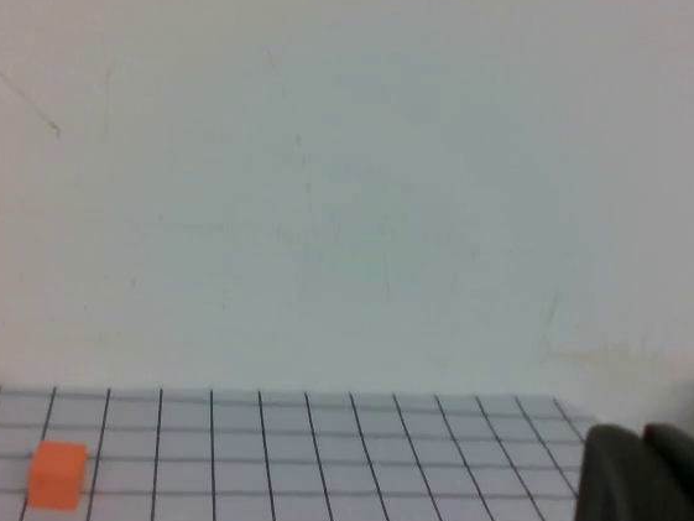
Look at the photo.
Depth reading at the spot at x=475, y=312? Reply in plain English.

In this image, the depth of the spot at x=475, y=312 is roughly 739 mm.

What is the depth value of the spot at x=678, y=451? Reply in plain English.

The spot at x=678, y=451 sits 103 mm from the camera.

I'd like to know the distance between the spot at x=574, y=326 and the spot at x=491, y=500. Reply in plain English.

Measured point to point, the spot at x=574, y=326 and the spot at x=491, y=500 are 208 mm apart.

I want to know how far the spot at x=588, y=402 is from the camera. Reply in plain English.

The depth of the spot at x=588, y=402 is 828 mm.

